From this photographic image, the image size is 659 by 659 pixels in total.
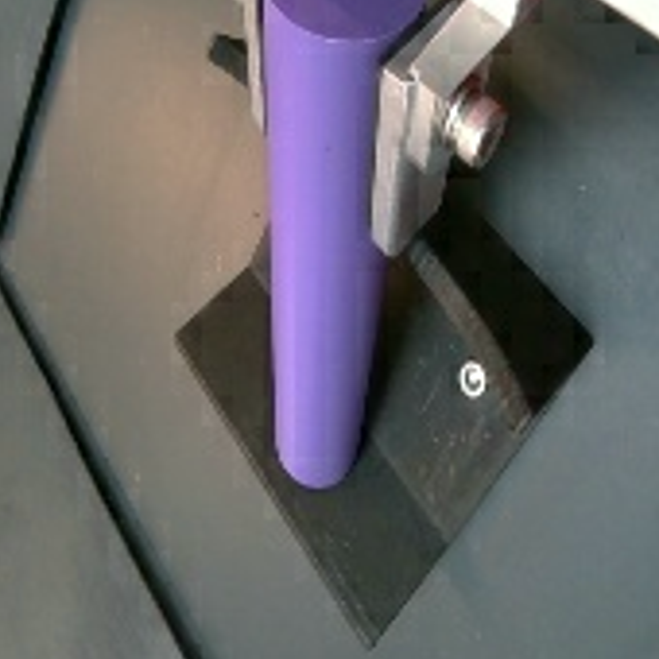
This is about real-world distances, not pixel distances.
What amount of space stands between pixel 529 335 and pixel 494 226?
53mm

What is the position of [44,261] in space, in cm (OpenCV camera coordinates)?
(-17.4, -3.1, 36.3)

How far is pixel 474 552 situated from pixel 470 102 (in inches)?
6.20

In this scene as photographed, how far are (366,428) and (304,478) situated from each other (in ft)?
0.100

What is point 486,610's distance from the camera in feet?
0.756

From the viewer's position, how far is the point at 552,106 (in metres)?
0.196

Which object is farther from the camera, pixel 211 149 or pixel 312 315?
pixel 211 149

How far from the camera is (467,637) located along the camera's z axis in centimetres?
23.6

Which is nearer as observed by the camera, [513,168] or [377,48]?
[377,48]

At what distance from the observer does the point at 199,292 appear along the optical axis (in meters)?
0.293

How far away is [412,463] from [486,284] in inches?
3.05

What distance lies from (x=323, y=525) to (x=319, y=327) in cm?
8.3

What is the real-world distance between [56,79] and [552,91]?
276mm

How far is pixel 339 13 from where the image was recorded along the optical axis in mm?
111

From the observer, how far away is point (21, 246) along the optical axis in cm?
37.6

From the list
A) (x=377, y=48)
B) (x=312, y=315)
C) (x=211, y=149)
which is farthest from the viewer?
(x=211, y=149)

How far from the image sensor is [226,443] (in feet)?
0.968

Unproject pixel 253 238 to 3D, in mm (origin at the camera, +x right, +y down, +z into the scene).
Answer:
(-34, -31, 271)

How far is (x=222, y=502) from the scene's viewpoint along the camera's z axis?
0.988 feet

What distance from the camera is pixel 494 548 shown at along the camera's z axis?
22.6 cm

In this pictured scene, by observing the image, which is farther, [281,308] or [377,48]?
[281,308]

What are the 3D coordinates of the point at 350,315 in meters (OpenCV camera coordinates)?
(0.006, -0.003, 0.164)

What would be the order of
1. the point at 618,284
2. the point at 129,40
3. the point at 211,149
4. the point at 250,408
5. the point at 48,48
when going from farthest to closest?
the point at 48,48 > the point at 129,40 > the point at 211,149 > the point at 250,408 > the point at 618,284
